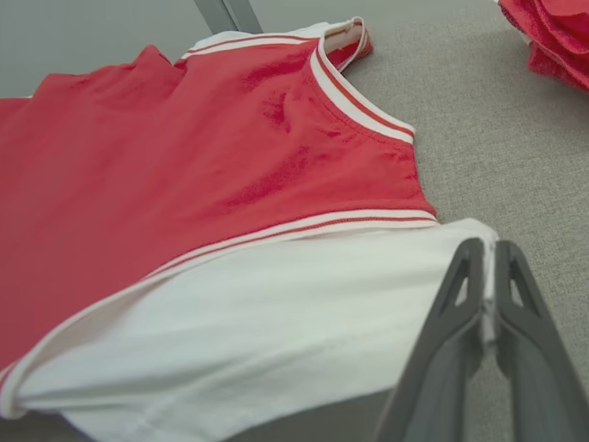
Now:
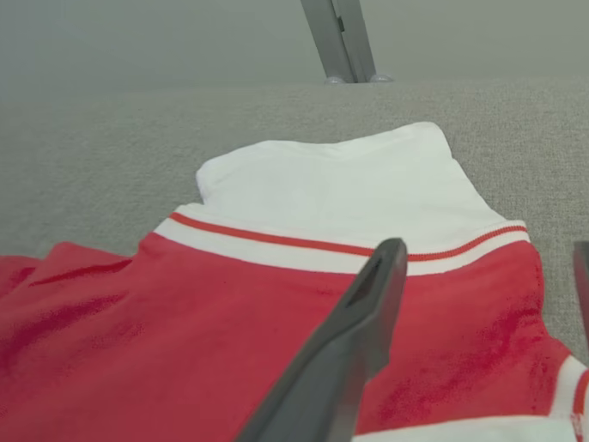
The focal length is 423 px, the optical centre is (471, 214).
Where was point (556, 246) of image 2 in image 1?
[385, 72]
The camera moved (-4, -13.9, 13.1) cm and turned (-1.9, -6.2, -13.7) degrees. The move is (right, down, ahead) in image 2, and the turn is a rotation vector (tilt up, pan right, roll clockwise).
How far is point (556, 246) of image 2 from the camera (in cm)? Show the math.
In image 1: (385, 72)
Lens distortion: small
Without the rotation = (385, 72) rotated by (1.9, 6.2, 13.7) degrees = (468, 47)
Shift in y = 47 - 246 = -199 px
Pixels from centre = 47 - 214 = -167 px
Depth = (focal length * move down - pixels from centre * move ahead) / shift = (423 * (-13.9) - (-167) * 13.1) / (-199) = (-5879.7 - (-2187.7)) / (-199) = -3692 / (-199) = 18.6 cm
